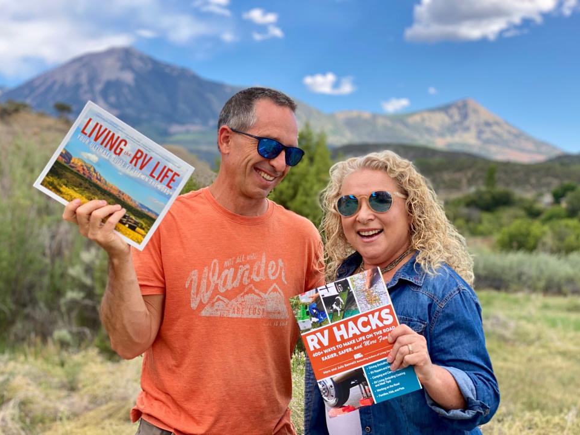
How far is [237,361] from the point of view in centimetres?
212

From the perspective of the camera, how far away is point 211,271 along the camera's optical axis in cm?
215

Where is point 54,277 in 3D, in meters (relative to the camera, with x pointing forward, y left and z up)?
(8.59, 3.73, -0.95)

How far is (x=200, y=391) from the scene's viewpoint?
6.92ft

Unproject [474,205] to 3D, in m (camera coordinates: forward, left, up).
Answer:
(36.19, -12.32, 0.83)

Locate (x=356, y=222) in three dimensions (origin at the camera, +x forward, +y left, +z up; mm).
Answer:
(2031, -248, -17)

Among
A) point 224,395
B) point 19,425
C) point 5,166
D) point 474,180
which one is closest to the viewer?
point 224,395

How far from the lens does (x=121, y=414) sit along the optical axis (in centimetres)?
521

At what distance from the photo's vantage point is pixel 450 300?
1.80 metres

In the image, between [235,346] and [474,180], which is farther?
[474,180]

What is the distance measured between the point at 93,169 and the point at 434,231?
1243 millimetres

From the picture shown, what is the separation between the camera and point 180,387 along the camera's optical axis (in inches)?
83.6

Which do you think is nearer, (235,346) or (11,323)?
(235,346)

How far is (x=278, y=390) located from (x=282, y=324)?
28cm

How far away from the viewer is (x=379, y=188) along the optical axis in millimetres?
2031

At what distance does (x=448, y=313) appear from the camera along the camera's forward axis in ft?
5.86

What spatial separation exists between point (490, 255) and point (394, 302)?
15.3 meters

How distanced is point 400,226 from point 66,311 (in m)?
7.76

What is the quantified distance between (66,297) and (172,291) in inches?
255

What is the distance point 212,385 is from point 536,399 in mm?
4535

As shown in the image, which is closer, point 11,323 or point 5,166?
point 11,323

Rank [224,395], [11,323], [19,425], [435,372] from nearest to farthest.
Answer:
[435,372]
[224,395]
[19,425]
[11,323]

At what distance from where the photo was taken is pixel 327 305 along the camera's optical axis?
1836 mm
